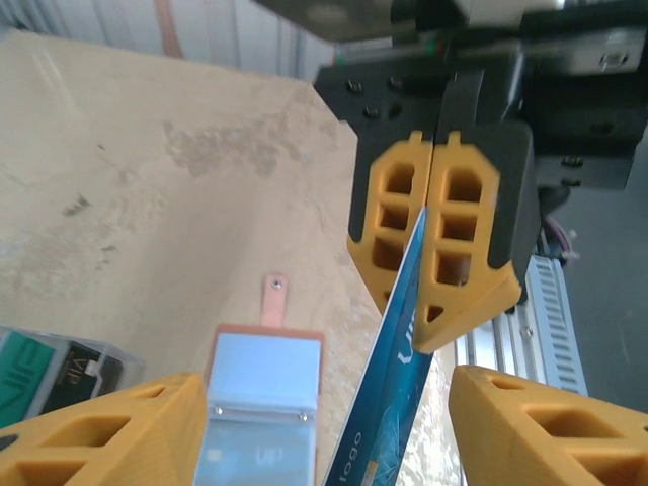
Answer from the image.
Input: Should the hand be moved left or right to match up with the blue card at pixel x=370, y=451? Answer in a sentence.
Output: Measured against the claw, the blue card at pixel x=370, y=451 lies right.
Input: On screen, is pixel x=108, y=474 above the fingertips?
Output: No.
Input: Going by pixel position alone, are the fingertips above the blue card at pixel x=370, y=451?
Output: Yes.
